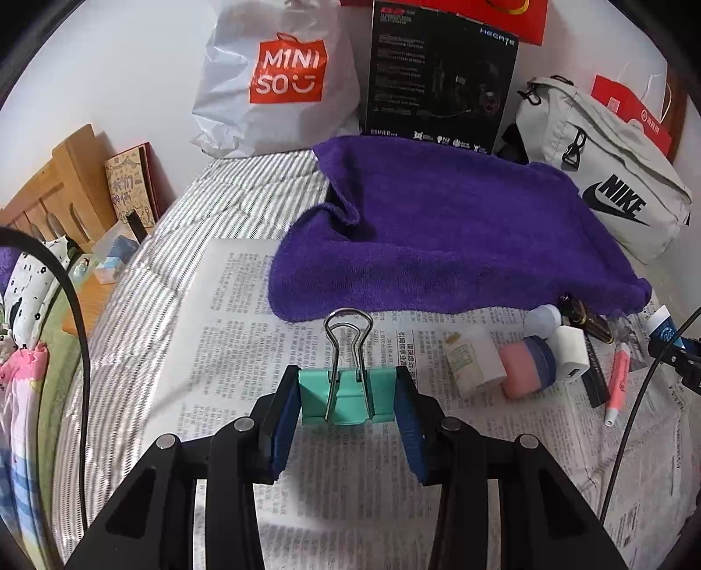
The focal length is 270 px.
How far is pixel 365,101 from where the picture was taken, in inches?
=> Pixel 365,101 sits about 12.4 inches away.
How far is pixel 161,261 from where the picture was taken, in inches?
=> Pixel 161,261 sits about 7.8 inches away.
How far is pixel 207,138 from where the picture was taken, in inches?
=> Pixel 207,138 sits about 11.4 inches away.
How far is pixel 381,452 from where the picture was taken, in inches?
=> Pixel 381,452 sits about 4.6 inches away.
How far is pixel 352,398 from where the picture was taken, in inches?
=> Pixel 352,398 sits about 4.1 inches away.
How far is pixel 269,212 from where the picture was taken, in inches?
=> Pixel 269,212 sits about 9.3 inches away.
